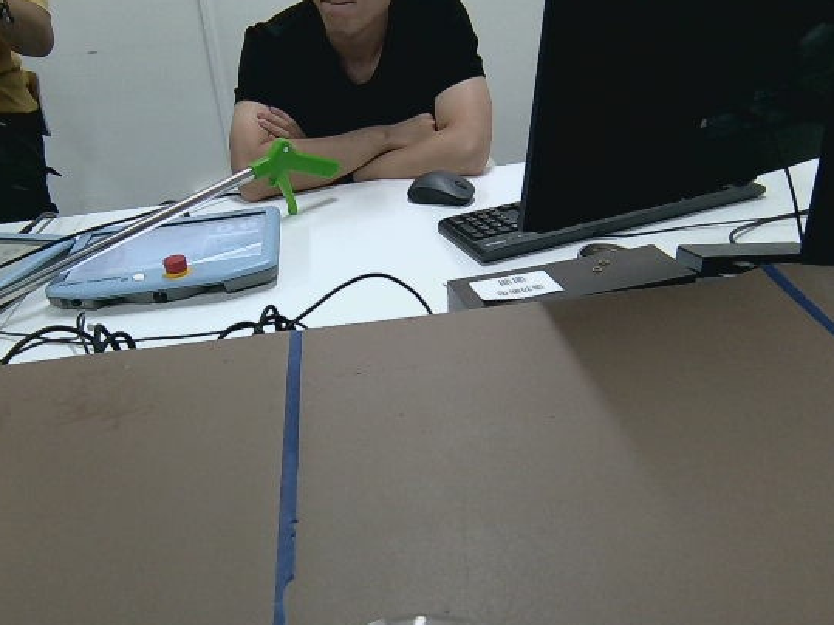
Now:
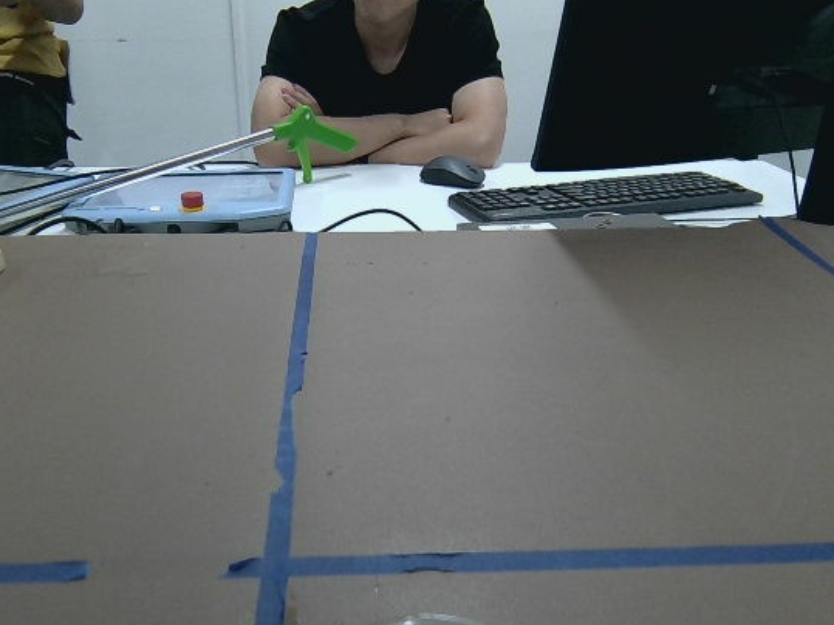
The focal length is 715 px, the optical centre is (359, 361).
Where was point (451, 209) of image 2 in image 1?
[442, 237]
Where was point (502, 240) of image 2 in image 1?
[493, 323]
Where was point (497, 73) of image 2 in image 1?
[479, 72]
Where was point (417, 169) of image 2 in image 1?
[403, 185]
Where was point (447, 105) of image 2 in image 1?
[431, 111]
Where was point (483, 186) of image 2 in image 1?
[474, 202]
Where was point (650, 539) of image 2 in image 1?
out of view
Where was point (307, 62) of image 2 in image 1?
[280, 81]
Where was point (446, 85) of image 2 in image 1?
[428, 88]
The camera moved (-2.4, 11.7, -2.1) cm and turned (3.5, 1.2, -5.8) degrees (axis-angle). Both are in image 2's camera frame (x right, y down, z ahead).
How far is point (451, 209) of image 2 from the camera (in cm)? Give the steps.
In image 1: (442, 237)
Lens distortion: small
Without the rotation = (442, 237) rotated by (-3.5, -1.2, 5.8) degrees = (436, 290)
Parallax in y = 290 - 209 = 81 px
Pixels from centre = 290 - 361 = -71 px
Depth = (focal length * move down - pixels from centre * move ahead) / parallax = (715 * 11.7 - (-71) * (-2.1)) / 81 = (8365.5 - 149.1) / 81 = 8216.4 / 81 = 101.4 cm
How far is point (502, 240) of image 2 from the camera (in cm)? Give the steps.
In image 1: (493, 323)
Lens distortion: small
Without the rotation = (493, 323) rotated by (-3.5, -1.2, 5.8) degrees = (478, 380)
Parallax in y = 380 - 240 = 140 px
Pixels from centre = 380 - 361 = 19 px
Depth = (focal length * move down - pixels from centre * move ahead) / parallax = (715 * 11.7 - 19 * (-2.1)) / 140 = (8365.5 - (-39.9)) / 140 = 8405.4 / 140 = 60.0 cm
